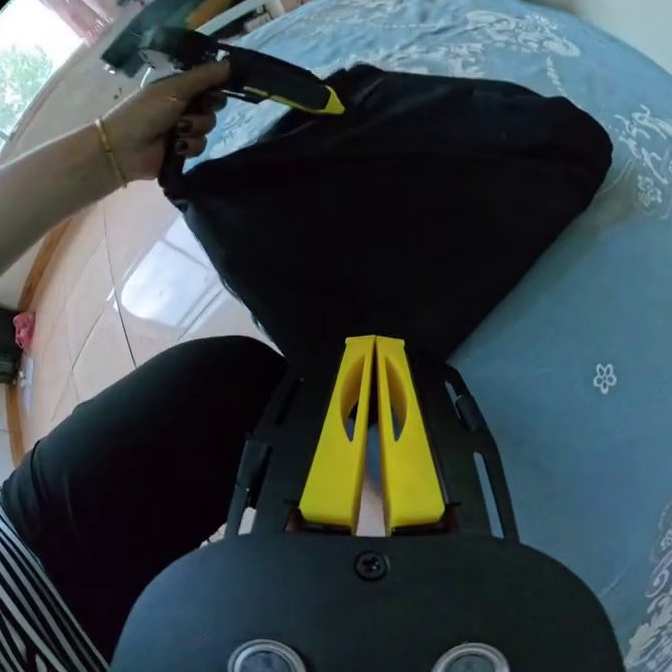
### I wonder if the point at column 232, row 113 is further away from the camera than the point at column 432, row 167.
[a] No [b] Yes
[b] Yes

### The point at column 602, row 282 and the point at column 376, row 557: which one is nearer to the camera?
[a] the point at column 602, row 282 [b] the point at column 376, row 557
[b] the point at column 376, row 557

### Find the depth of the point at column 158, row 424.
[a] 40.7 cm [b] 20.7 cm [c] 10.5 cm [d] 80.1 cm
[b] 20.7 cm

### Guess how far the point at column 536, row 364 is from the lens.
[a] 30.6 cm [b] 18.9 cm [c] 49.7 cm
[b] 18.9 cm

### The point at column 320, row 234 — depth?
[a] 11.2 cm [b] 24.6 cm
[b] 24.6 cm

